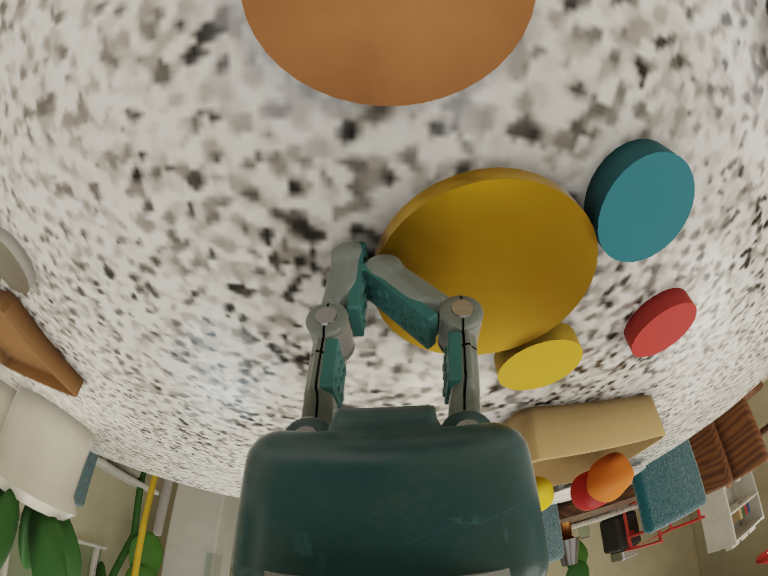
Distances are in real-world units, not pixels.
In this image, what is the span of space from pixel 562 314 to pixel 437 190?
0.284ft

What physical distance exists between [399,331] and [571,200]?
0.292 feet

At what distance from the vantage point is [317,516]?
46 mm

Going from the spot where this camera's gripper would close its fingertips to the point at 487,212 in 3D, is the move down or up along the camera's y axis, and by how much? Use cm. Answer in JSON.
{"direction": "up", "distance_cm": 2.0}

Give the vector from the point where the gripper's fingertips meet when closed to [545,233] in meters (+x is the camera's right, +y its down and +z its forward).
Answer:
(0.057, -0.015, -0.011)

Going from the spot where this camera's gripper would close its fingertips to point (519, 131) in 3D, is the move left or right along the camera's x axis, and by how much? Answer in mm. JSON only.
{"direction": "right", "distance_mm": 43}

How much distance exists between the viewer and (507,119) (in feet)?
0.295

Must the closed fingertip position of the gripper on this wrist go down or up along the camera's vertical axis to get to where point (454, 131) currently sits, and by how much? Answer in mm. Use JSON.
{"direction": "up", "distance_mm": 44}

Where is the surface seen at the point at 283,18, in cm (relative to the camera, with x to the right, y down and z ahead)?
(-2.5, -6.8, 6.3)

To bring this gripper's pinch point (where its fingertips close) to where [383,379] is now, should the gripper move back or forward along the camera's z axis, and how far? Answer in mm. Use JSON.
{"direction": "forward", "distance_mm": 73}

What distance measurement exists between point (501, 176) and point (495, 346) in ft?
0.289

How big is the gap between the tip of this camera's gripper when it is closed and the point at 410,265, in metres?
0.010

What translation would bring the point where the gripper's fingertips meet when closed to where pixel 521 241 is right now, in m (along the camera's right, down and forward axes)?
(0.049, -0.012, -0.008)

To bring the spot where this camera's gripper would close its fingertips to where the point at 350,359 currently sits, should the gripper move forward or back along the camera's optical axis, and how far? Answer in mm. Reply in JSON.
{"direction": "forward", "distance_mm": 58}

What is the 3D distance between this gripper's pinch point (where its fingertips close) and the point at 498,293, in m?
0.048

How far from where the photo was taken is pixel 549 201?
10.0 cm

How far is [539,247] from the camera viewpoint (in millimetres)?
113

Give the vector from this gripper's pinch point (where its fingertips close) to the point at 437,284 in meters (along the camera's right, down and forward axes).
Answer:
(0.020, 0.003, 0.007)

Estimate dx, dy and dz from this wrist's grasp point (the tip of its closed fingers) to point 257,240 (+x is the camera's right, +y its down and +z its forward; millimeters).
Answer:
(-50, -14, 3)

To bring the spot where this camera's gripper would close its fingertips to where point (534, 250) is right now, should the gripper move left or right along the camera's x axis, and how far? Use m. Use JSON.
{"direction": "right", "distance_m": 0.055}
